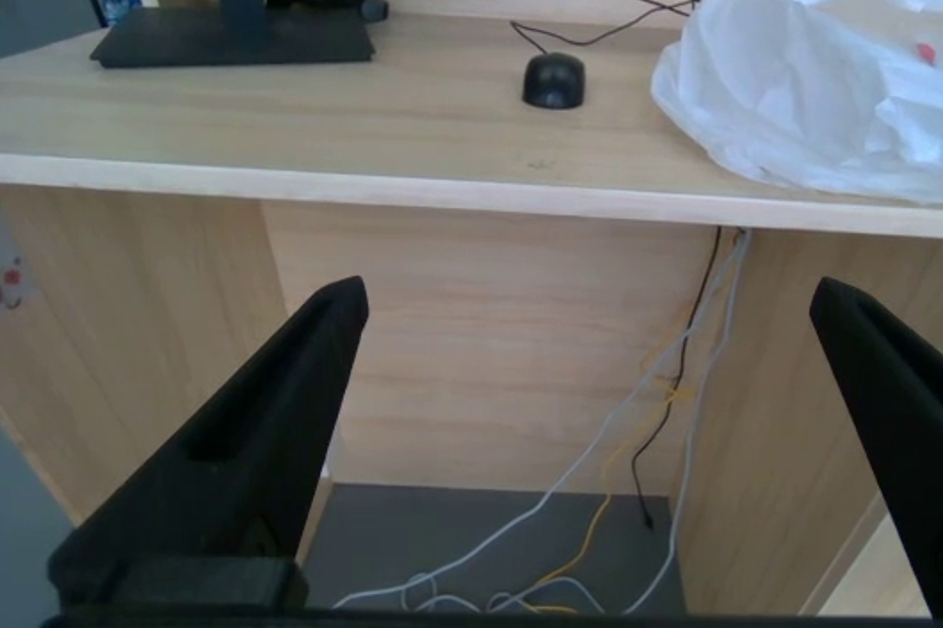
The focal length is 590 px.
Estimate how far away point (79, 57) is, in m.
0.507
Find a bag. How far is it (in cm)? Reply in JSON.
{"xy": [858, 91], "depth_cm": 29.3}
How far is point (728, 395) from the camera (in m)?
0.944
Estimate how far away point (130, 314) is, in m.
0.639
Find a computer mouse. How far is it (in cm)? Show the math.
Location: (554, 75)
Edge pixels: (523, 81), (584, 81)
Span in the image = 584 - 523 = 61 px
Actual span ≈ 4.9 cm
Distance = focal length * actual span / span in the image = 590 * 4.9 / 61 = 47.4 cm
